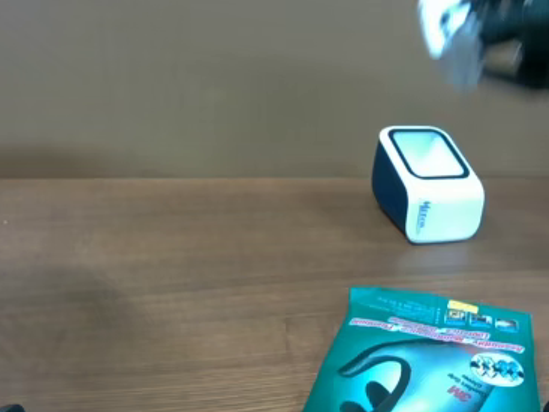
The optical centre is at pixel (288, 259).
in camera coordinates (x right, y down, z forward), what is the position of the white barcode scanner? use cm.
Answer:
(13.6, -7.3, 47.9)
